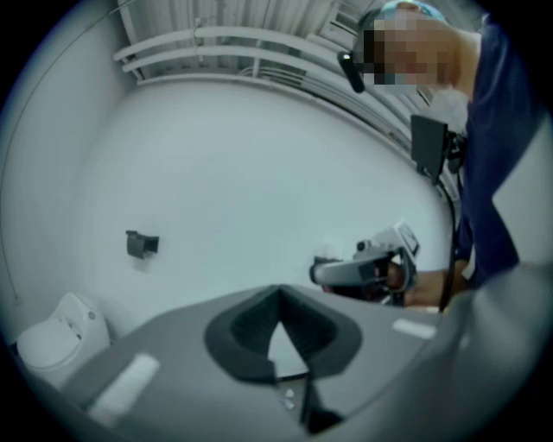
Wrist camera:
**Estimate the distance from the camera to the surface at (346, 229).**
About 89.9 cm.

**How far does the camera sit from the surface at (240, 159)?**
Its depth is about 76.8 cm.

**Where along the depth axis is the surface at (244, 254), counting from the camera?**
That's 70.8 cm.

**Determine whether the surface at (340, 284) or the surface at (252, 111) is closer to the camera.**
It looks like the surface at (340, 284) is nearer.

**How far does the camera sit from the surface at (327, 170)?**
It's roughly 92.1 cm from the lens.

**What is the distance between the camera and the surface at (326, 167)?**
I'd estimate 92.3 cm.

